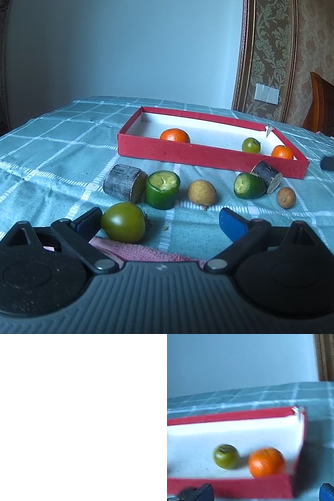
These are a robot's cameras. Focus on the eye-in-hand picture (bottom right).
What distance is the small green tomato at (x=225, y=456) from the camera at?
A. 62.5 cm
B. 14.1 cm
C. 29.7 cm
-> C
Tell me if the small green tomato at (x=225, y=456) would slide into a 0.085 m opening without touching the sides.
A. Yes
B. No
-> A
